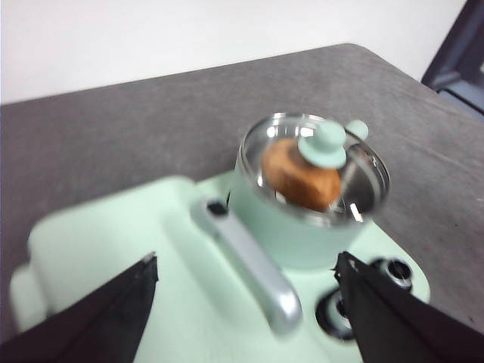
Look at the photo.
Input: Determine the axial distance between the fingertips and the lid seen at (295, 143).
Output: Close to 9.9 in.
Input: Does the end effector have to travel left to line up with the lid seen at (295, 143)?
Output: no
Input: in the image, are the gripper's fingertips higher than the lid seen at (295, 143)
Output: No.
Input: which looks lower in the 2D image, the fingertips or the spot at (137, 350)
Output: In the 2D image, the spot at (137, 350) appears lower than the fingertips.
